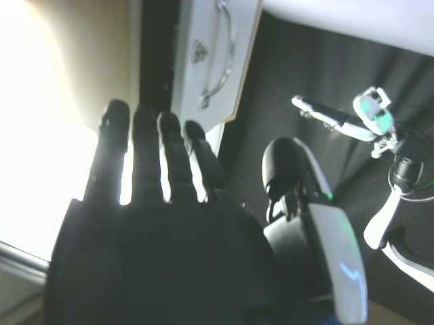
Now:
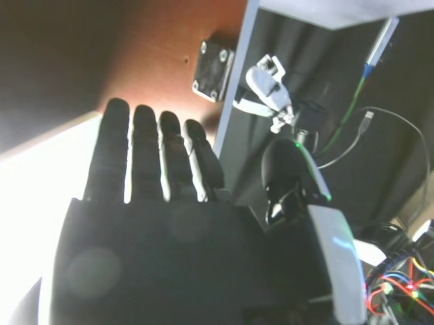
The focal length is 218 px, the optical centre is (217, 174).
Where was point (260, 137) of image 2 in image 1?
[352, 166]
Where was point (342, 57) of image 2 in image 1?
out of view
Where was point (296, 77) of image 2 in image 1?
[406, 108]
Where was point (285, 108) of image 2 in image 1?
[389, 134]
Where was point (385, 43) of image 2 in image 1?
out of view
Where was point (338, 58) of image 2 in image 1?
out of view
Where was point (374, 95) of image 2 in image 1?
out of view
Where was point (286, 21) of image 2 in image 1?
[402, 54]
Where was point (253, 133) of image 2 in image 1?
[346, 161]
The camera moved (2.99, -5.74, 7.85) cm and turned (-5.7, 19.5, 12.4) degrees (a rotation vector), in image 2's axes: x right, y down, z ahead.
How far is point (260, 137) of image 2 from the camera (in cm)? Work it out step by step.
Match in image 1: (352, 166)
Lens distortion: small
With the camera's turn undone = (352, 166) rotated by (5.7, -19.5, -12.4) degrees = (260, 128)
Parallax in y = 128 - 137 = -9 px, too small to triangulate
Estimated depth: about 100.6 cm
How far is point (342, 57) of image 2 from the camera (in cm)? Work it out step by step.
Match in image 1: out of view, so can't triangulate
Estimated depth: about 83.0 cm
